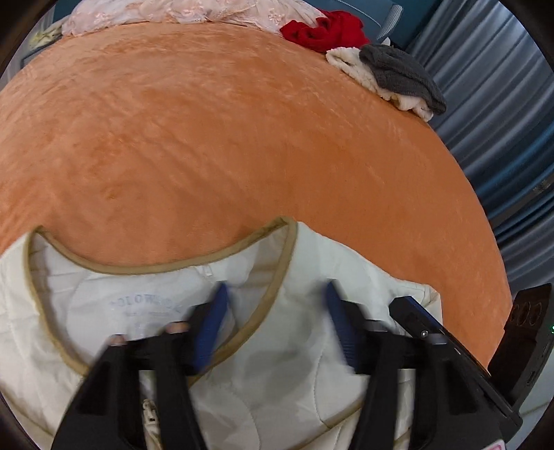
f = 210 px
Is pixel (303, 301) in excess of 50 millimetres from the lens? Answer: yes
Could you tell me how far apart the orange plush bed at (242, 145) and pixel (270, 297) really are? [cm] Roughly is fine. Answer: 14
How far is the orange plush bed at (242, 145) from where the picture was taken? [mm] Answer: 187
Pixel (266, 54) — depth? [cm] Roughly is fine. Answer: 36
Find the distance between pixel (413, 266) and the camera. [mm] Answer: 206
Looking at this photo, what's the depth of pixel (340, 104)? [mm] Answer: 337
